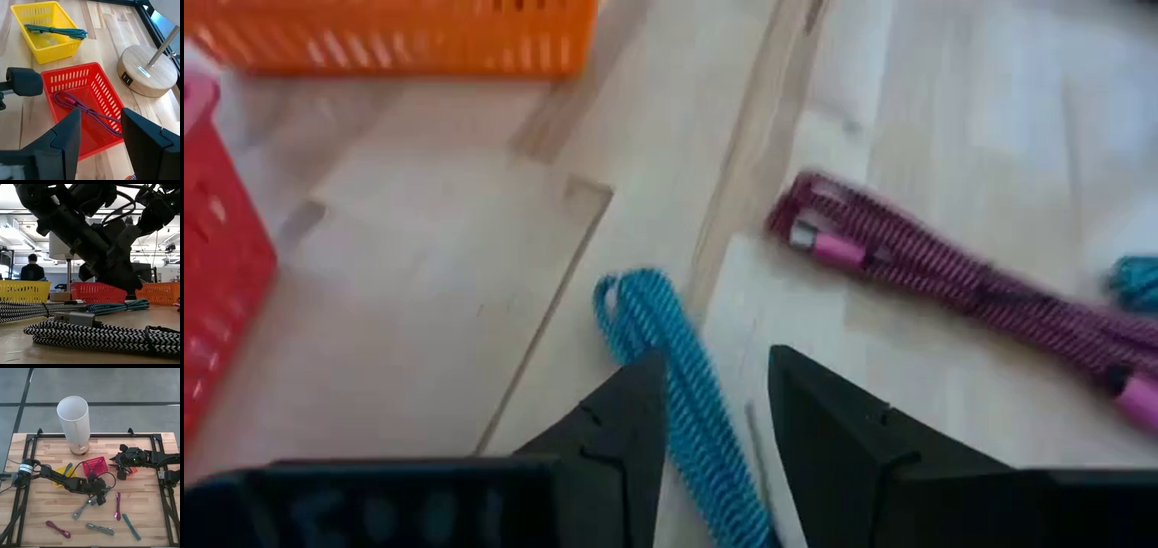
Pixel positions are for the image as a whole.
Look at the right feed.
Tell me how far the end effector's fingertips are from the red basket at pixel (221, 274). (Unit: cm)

Approx. 11.8 centimeters

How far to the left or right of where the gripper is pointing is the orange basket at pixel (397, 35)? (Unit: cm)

Left by 10.4 centimeters

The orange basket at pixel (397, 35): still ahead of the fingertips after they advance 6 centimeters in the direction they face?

Yes

